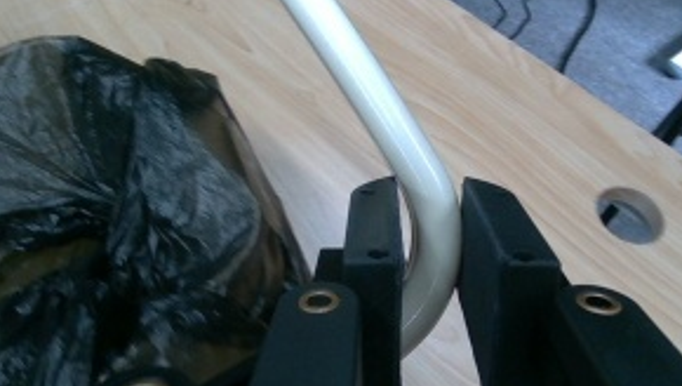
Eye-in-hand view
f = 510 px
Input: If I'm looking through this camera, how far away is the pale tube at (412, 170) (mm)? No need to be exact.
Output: 96
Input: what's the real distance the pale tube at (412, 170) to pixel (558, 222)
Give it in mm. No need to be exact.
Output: 297
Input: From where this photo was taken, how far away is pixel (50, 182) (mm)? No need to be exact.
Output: 219
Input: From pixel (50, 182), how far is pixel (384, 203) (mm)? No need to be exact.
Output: 178
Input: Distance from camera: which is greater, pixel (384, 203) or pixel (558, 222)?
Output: pixel (558, 222)
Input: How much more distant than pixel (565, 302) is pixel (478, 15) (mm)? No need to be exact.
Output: 1397
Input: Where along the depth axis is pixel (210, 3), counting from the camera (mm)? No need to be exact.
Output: 490
